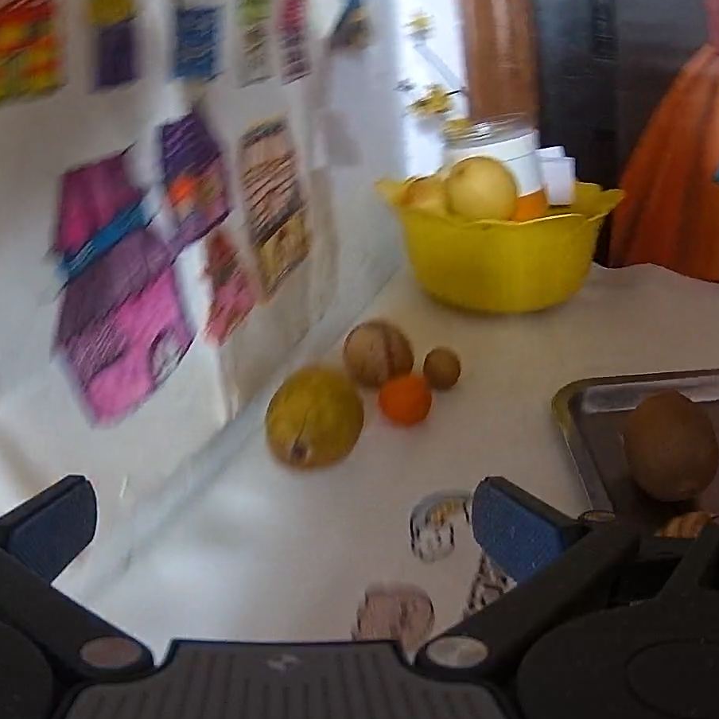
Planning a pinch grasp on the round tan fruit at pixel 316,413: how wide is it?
approximately 2.2 inches

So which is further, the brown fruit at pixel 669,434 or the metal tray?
the metal tray

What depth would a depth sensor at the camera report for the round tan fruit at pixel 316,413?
approximately 12.4 inches

